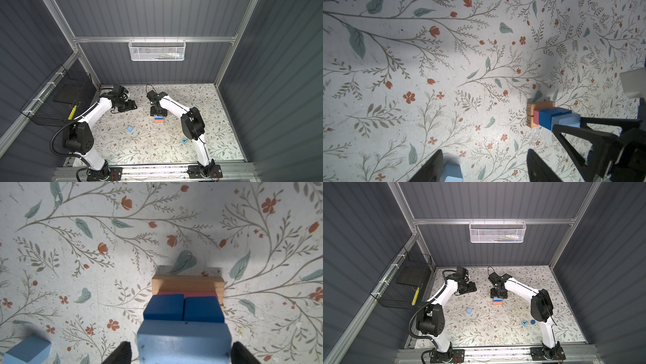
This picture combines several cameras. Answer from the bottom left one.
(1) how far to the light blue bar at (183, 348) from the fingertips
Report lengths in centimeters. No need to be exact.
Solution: Distance is 1 cm.
